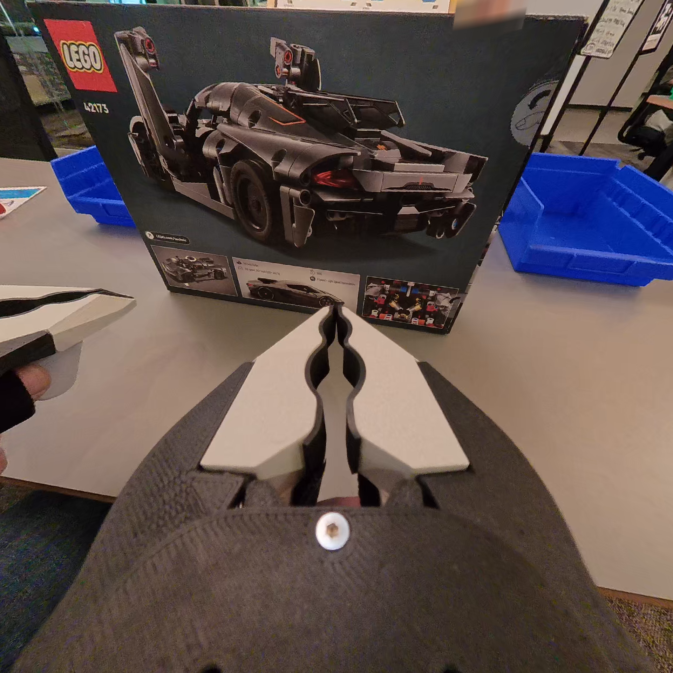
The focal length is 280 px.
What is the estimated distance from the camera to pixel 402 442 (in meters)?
0.069

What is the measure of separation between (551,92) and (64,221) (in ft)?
2.459

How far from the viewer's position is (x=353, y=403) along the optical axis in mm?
80

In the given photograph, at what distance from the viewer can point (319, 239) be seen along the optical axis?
29.2 cm

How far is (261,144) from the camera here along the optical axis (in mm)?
241

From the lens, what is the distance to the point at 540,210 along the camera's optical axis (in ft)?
1.239

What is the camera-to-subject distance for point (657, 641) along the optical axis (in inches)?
25.83

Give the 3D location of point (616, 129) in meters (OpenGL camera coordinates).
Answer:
(4.150, 3.074, -4.186)

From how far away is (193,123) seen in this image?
0.240 meters

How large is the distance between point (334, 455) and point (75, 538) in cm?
24.3

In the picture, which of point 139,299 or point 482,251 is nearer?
point 482,251

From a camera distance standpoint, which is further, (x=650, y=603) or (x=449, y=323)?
(x=449, y=323)

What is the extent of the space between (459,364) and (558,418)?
0.337 ft

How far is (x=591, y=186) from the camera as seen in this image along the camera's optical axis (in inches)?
22.17

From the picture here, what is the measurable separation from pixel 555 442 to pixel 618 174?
57.5cm

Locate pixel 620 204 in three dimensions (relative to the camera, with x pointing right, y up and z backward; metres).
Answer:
(0.509, 0.237, -0.506)

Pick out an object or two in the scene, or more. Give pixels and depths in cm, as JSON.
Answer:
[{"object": "grey table", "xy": [546, 400], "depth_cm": 29.2}, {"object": "printed sheet", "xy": [16, 198], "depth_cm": 61.0}]

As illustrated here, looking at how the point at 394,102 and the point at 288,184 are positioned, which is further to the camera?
the point at 288,184
